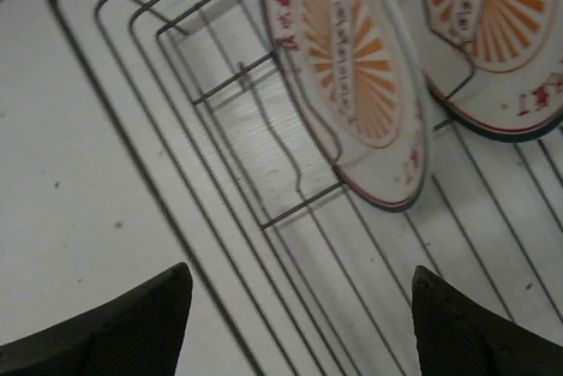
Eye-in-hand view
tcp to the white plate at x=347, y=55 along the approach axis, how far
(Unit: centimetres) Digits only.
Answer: 16.7
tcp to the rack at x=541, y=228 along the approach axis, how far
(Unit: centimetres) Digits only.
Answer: 14.2
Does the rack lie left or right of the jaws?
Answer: right
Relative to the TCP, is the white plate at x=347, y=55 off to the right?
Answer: Yes.
